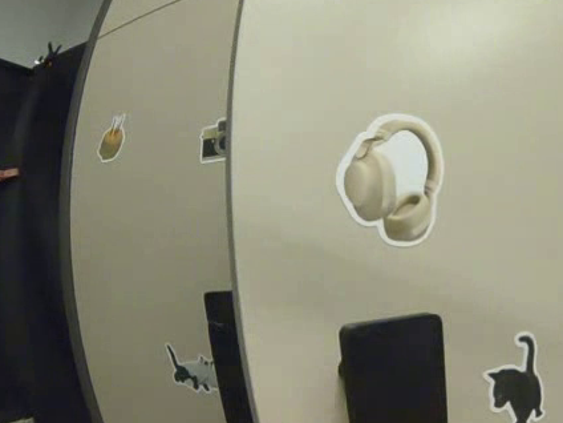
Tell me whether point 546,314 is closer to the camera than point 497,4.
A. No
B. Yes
B
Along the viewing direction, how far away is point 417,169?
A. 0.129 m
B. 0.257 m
A
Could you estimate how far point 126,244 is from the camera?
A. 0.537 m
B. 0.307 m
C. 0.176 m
B
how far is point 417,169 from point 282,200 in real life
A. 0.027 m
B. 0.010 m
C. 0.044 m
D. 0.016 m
C
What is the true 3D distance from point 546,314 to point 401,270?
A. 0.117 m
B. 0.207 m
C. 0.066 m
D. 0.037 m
C
